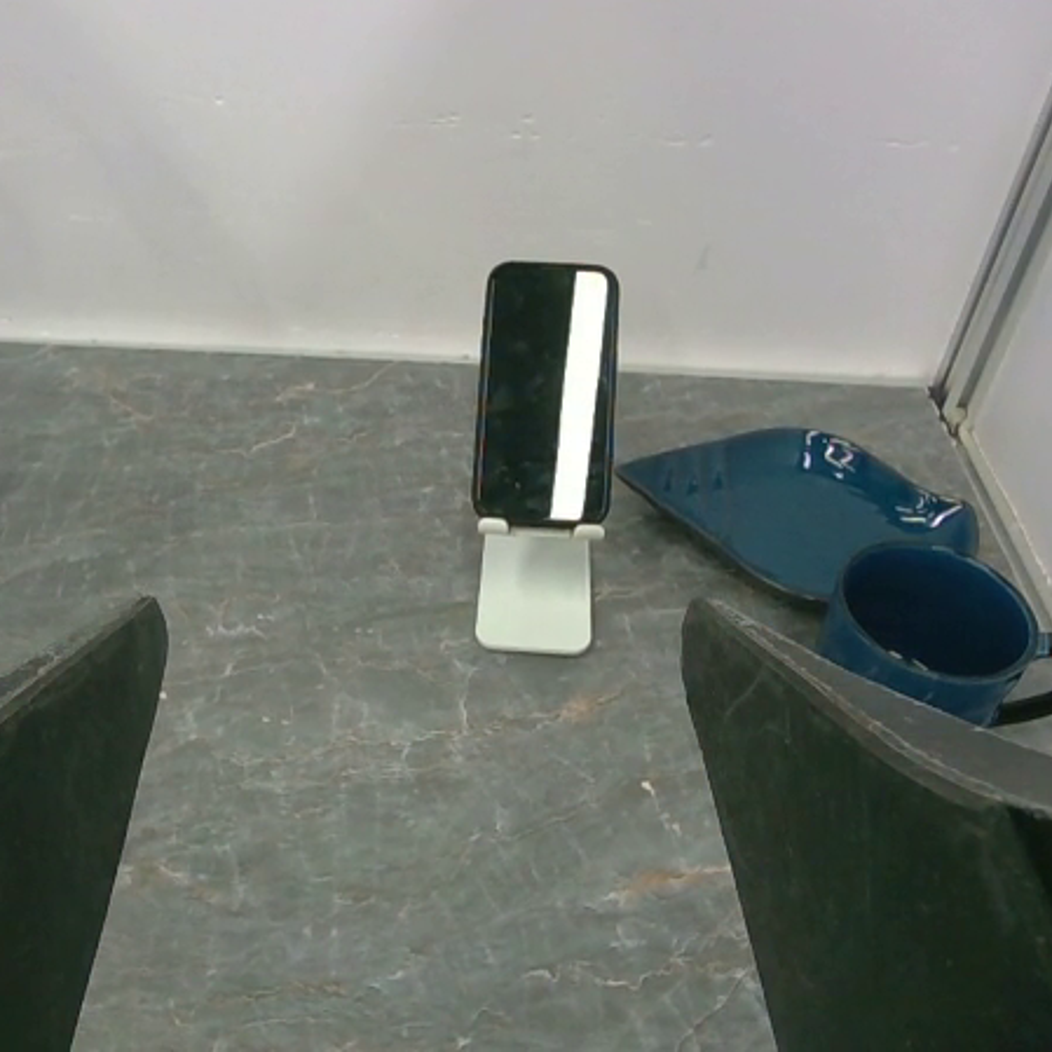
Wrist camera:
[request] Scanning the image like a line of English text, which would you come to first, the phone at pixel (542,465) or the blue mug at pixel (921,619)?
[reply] The phone
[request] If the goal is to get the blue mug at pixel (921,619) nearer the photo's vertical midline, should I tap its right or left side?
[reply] Right
